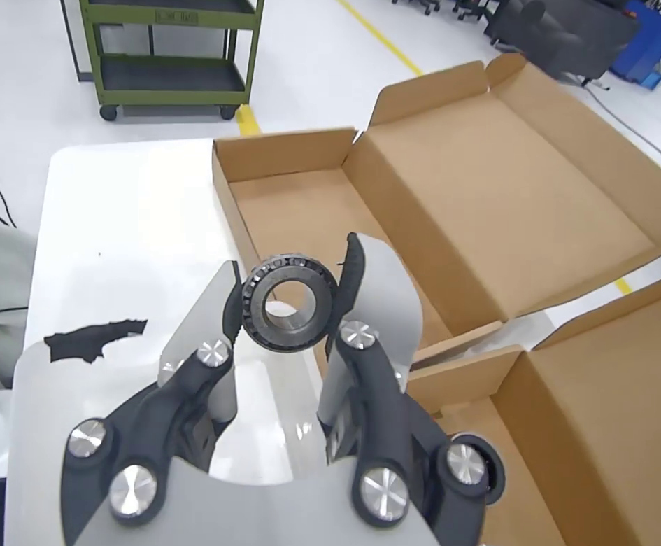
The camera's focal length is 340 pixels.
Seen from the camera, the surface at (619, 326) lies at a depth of 316 mm.
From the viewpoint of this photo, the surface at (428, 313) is 407 mm away.
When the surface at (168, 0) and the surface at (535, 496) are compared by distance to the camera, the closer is the surface at (535, 496).
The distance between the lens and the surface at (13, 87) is 1165 mm.
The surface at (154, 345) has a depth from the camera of 303 mm.
